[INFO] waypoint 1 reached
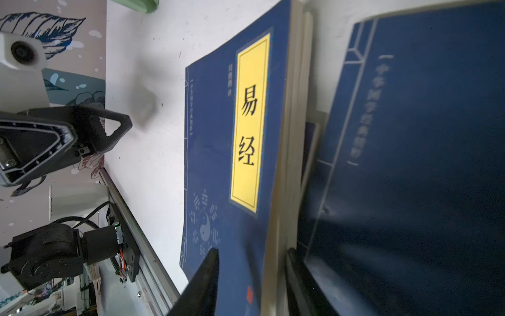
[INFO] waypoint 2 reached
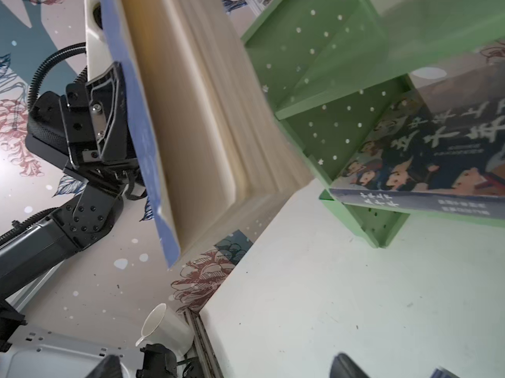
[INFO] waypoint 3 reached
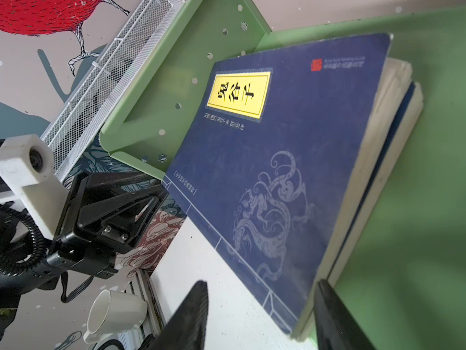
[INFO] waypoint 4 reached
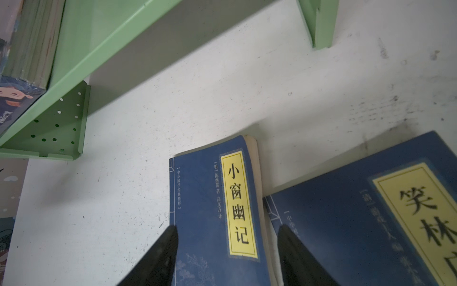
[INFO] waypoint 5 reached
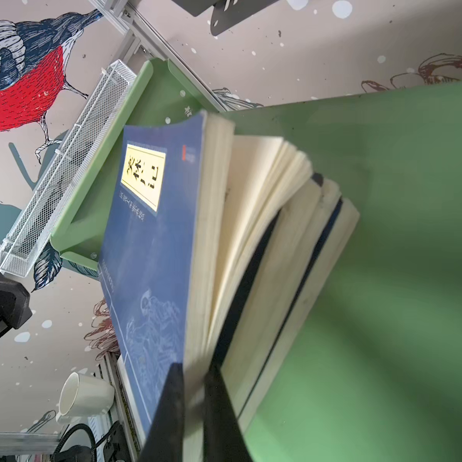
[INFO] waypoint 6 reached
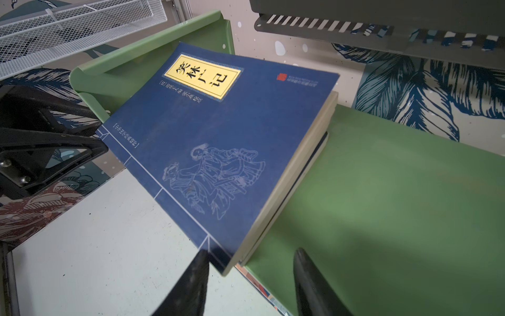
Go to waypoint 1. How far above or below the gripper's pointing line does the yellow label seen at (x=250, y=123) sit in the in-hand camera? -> up 0.054 meters
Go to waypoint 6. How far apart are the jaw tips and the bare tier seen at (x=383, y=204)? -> 0.114 meters
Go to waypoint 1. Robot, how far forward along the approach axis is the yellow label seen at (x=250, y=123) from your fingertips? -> 0.046 meters
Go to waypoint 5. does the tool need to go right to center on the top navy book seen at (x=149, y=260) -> no
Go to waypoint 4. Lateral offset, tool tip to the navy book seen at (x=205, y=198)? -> left 0.024 meters
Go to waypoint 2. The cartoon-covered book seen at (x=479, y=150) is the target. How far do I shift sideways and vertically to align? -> right 0.224 meters, up 0.034 meters
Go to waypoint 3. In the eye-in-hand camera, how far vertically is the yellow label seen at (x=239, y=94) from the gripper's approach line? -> up 0.047 meters
